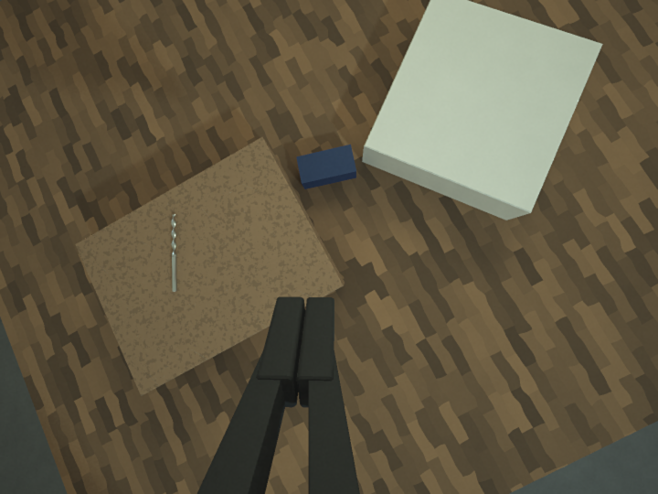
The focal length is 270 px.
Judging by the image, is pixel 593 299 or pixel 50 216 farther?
pixel 50 216

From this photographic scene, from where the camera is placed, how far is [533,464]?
23.5 cm

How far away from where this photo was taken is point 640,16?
10.07 inches

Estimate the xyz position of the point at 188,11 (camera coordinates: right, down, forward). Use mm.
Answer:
(-156, -261, 296)

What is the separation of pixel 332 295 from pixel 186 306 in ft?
0.417

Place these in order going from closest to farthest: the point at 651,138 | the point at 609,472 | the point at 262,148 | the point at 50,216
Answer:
the point at 262,148, the point at 651,138, the point at 50,216, the point at 609,472

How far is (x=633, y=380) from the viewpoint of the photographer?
0.765 ft

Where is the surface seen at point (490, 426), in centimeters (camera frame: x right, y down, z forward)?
(14.5, 16.2, 24.0)

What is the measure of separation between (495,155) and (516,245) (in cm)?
8.8

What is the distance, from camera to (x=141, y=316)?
223mm

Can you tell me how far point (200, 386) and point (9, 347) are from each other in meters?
1.780

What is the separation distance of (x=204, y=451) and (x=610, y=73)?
1.748ft

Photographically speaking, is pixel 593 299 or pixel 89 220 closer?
pixel 593 299

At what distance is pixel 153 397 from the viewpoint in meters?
0.267

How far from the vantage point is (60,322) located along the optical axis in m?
0.281

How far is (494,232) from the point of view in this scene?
25.2 cm

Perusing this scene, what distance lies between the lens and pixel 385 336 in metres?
0.253
